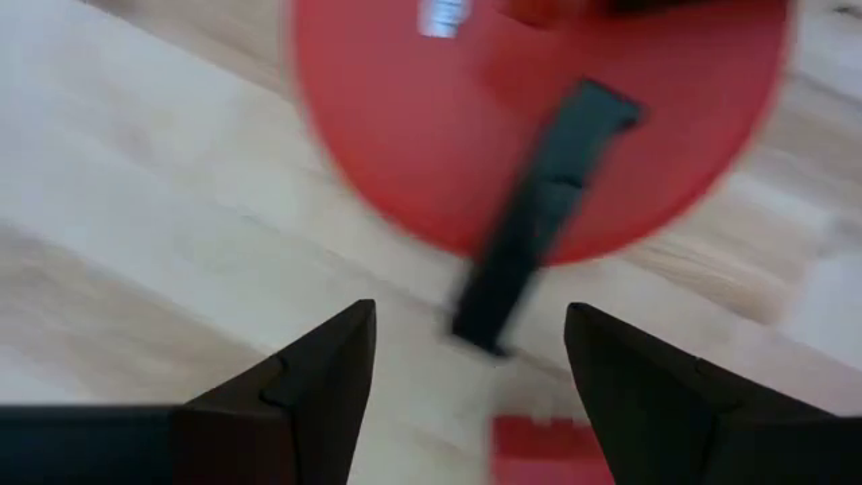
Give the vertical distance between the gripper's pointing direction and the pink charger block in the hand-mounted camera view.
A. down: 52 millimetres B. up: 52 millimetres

A. down: 52 millimetres

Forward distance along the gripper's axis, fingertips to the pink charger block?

8 millimetres

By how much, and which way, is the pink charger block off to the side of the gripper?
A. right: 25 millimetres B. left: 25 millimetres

A. right: 25 millimetres

